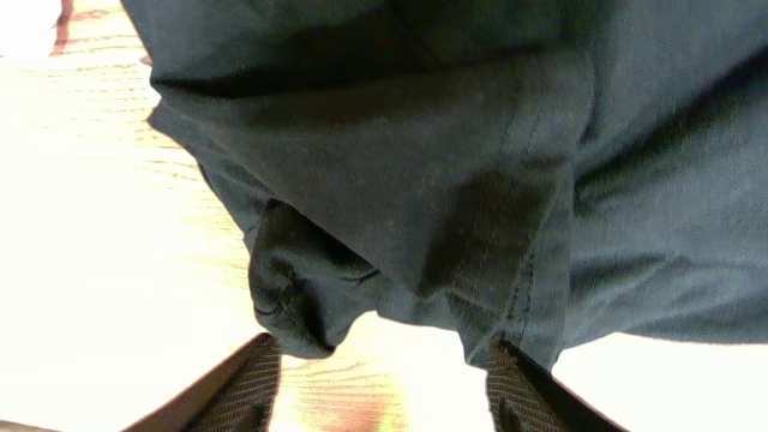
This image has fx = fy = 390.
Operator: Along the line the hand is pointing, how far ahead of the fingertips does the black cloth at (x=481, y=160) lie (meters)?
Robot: 0.059 meters
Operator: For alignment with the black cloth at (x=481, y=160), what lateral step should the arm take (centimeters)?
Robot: right 3.4 centimeters
